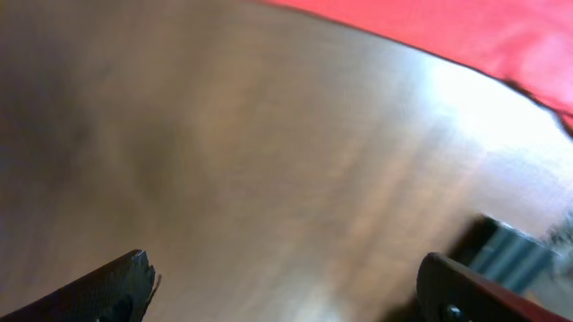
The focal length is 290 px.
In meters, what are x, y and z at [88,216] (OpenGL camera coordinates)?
(-0.165, -0.048, -0.242)

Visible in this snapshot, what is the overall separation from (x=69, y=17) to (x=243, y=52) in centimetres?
11.9

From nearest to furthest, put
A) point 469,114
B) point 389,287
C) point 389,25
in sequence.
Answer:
point 389,25 < point 469,114 < point 389,287

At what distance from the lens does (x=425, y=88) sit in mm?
211

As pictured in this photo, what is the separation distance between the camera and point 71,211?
24.1 cm

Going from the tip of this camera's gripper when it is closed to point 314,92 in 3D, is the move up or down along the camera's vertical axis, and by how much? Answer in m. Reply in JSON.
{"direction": "up", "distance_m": 0.084}

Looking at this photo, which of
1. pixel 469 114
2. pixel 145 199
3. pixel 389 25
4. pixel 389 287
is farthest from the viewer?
pixel 389 287

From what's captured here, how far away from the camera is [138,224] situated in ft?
0.802

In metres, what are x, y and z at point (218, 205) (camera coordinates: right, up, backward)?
(-0.053, -0.037, -0.239)

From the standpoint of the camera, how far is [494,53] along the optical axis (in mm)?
201

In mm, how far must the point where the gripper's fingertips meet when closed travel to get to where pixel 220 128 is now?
146

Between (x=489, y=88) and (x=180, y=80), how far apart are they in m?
0.225

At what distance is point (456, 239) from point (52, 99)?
34.3 cm

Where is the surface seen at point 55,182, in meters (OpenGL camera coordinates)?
(-0.185, -0.018, -0.232)

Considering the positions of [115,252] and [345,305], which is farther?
[345,305]

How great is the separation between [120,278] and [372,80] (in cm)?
19.2

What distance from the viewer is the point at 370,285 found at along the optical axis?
10.51 inches

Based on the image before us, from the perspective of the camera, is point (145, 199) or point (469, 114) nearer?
point (469, 114)

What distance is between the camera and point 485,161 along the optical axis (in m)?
0.229

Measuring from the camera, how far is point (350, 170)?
231mm

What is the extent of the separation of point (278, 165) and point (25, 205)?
213 millimetres

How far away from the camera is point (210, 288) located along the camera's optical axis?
0.266 metres

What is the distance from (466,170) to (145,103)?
254 mm

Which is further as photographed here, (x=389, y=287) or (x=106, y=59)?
(x=389, y=287)

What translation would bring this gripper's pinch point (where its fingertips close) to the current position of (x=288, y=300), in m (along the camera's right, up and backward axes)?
(0.005, -0.097, -0.177)

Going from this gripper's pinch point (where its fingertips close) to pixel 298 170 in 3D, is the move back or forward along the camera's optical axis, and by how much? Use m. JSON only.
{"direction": "forward", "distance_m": 0.136}

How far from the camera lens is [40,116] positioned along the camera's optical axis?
0.215 meters
